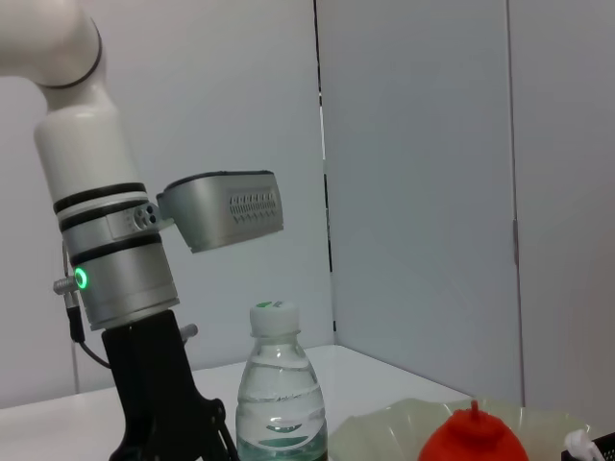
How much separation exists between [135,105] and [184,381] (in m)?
0.57

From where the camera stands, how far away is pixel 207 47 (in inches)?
34.45

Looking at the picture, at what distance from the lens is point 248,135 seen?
0.91m

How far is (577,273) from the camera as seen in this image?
556mm

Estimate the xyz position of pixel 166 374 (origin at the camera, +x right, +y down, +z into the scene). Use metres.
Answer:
(-0.088, 0.086, 0.352)

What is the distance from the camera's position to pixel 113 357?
351mm

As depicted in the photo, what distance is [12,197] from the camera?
766 millimetres

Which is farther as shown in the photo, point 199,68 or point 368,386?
point 199,68

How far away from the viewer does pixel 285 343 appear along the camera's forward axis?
0.38m

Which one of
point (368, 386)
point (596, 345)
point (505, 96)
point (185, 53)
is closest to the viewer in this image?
point (596, 345)

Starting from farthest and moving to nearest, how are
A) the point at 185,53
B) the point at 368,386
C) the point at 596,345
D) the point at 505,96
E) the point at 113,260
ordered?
the point at 185,53 → the point at 368,386 → the point at 505,96 → the point at 596,345 → the point at 113,260

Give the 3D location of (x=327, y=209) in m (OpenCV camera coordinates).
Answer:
(0.023, -0.037, 0.973)

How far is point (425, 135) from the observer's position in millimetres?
735

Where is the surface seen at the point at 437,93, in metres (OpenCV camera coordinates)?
(0.150, -0.168, 0.707)

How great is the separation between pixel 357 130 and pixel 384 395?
38.6 centimetres

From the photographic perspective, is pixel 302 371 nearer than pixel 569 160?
Yes

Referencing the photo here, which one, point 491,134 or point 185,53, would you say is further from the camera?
point 185,53

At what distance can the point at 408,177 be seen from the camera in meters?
0.77

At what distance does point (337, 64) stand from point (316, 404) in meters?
0.64

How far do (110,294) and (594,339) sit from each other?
0.43 meters

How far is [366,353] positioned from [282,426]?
21.66 inches

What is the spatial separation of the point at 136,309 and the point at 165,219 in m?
0.06

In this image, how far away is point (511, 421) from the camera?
50.2cm
